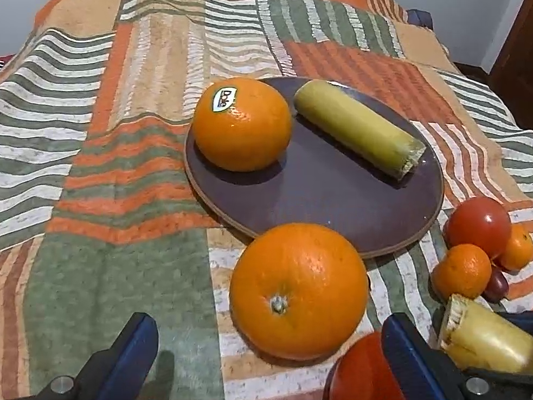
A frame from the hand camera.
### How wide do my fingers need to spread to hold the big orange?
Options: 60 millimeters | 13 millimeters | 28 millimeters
60 millimeters

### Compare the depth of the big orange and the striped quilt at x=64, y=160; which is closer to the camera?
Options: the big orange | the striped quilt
the big orange

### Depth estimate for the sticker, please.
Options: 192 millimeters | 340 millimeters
192 millimeters

